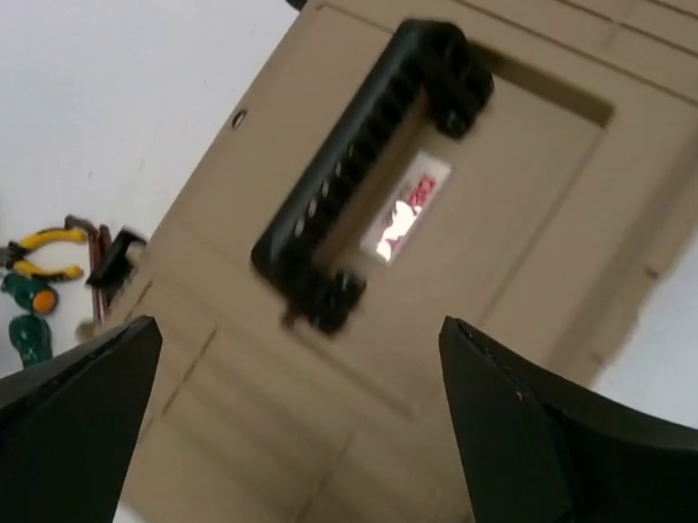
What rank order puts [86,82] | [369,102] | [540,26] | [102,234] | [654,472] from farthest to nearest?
[86,82] → [102,234] → [540,26] → [369,102] → [654,472]

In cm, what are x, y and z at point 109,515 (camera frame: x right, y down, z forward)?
(-5.4, 5.7, 11.3)

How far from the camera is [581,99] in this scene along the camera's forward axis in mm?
258

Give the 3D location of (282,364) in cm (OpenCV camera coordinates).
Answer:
(-3.2, 4.9, 25.1)

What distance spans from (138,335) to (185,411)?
5.55 inches

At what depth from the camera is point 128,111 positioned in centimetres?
57.3

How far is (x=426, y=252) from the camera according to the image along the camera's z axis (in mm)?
263

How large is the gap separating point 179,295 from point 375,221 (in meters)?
0.11

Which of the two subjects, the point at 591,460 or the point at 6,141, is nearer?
the point at 591,460

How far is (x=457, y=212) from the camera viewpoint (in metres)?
0.27

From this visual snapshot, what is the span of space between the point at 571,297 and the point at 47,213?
1.808 ft

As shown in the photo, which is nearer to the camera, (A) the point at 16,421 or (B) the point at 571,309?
(A) the point at 16,421

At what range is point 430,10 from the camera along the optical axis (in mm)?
270

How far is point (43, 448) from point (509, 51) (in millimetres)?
258

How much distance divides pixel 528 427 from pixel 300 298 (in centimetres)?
16.4

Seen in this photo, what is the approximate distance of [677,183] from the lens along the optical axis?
0.25 m

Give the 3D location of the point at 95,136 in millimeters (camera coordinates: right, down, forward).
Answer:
(-284, -141, 576)

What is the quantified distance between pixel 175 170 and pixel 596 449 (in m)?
0.54

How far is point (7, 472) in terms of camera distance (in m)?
0.07

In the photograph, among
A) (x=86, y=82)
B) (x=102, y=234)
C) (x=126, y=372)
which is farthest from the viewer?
(x=86, y=82)

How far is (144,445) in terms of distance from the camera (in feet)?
0.85

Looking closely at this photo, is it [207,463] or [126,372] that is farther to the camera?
[207,463]

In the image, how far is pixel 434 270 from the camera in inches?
10.24
